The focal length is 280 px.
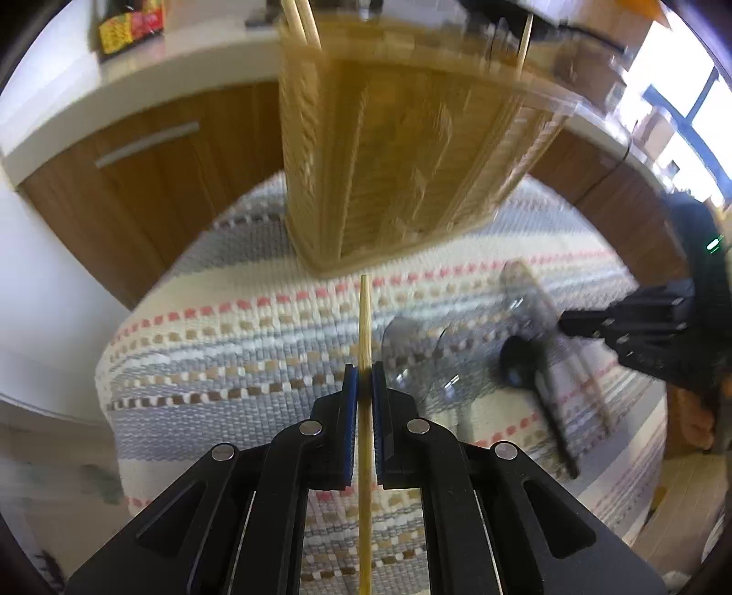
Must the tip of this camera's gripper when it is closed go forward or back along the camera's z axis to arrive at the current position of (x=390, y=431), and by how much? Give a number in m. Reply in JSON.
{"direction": "back", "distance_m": 0.054}

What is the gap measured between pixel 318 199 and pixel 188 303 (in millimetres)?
116

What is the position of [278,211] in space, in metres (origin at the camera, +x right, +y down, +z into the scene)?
(-0.068, -0.072, 0.203)

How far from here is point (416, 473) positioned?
64mm

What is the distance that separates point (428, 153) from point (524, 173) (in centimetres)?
12.3

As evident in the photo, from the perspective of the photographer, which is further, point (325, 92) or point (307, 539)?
point (307, 539)

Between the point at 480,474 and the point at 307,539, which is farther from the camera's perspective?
the point at 307,539

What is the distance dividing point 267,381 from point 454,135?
163 mm

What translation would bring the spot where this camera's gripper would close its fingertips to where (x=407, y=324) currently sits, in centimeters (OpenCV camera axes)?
(2.7, -2.2, 5.2)

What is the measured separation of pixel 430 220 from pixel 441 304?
0.193ft

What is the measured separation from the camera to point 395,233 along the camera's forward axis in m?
0.17

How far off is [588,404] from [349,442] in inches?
9.04

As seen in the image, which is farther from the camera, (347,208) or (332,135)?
(347,208)

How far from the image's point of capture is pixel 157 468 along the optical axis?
4.57 inches

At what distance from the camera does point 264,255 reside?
187 millimetres

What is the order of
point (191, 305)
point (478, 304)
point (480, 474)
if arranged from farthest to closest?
point (478, 304) → point (191, 305) → point (480, 474)

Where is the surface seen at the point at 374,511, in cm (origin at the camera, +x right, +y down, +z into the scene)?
(0.5, 11.9, 13.2)

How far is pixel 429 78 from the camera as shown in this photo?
0.07 metres

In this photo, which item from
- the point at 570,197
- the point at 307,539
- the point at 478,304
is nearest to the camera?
the point at 307,539

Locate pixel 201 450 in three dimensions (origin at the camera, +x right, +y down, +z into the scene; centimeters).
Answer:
(-9.7, 8.6, 12.9)

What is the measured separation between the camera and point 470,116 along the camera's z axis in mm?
97

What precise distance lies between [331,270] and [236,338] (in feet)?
0.24

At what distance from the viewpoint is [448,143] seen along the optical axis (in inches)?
4.35

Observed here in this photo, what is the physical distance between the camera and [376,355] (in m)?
0.17

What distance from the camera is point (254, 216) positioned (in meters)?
0.20

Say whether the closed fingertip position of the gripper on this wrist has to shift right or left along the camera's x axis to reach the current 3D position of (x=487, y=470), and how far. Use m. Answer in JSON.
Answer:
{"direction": "right", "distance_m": 0.033}

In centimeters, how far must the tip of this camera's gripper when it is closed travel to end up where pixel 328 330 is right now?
5.1
